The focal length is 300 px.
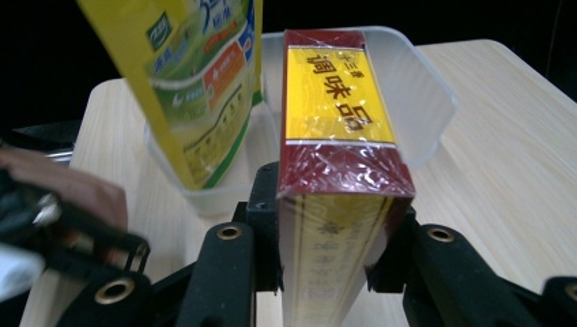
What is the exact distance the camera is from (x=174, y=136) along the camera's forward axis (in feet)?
0.585

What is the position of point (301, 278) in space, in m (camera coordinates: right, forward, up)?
(0.004, 0.078, -0.030)

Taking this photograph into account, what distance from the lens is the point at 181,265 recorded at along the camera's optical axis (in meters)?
0.239

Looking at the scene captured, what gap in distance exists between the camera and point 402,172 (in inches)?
2.23

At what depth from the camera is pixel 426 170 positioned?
12.04 inches

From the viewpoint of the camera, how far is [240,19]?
199 millimetres

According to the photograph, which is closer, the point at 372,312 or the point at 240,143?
the point at 372,312

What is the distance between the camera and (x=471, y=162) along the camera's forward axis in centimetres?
31.5

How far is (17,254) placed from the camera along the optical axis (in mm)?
136

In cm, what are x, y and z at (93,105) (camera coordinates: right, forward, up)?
(-23.5, 35.4, 7.0)

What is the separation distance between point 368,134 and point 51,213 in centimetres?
15.7

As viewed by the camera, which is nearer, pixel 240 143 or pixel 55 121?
pixel 240 143

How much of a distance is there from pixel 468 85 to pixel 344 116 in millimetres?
419

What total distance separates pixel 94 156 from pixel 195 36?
0.702 feet

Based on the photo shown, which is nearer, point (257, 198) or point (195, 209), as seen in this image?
point (257, 198)

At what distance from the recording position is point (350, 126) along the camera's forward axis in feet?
0.210

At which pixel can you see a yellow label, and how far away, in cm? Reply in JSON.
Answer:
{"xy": [338, 116], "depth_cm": 6.6}

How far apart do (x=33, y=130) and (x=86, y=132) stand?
3.371 ft
